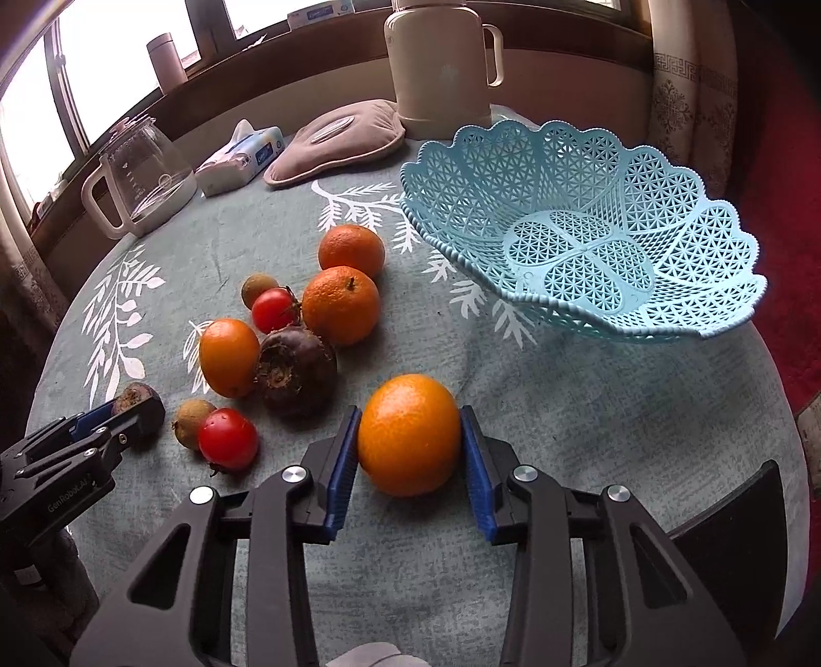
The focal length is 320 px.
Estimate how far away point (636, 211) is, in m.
0.18
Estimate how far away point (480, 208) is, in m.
0.20
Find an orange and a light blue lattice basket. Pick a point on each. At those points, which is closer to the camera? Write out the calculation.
Orange: at (409, 445), depth ≈ 9.5 cm
Light blue lattice basket: at (605, 239), depth ≈ 17.7 cm
Comparison: 9.5 < 17.7
Closer to the camera: orange
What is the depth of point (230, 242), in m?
0.26
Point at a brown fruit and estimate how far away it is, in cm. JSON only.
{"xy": [257, 283], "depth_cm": 17.6}
